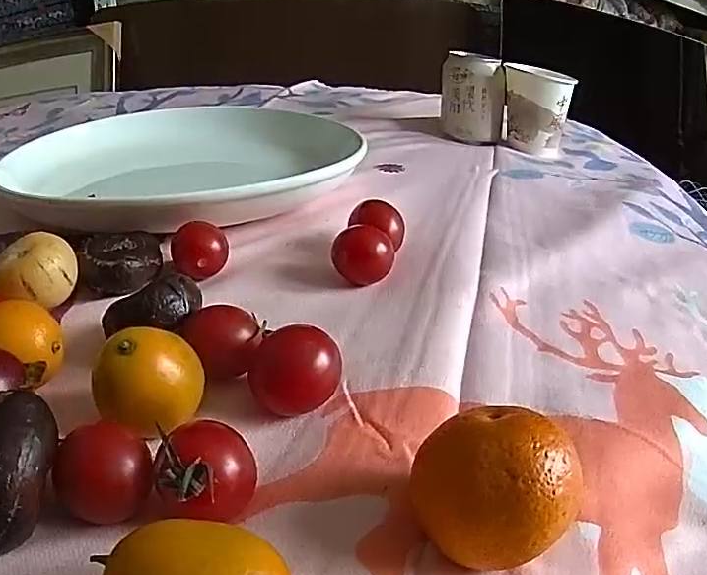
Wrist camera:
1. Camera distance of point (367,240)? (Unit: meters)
0.294 m or so.
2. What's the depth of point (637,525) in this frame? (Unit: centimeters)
17.0 cm.
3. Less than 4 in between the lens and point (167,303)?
no
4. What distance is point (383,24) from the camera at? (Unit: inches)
That's 50.8 in.
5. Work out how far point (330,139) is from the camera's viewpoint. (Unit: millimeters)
Approximately 456 mm.
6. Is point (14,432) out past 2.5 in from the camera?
yes
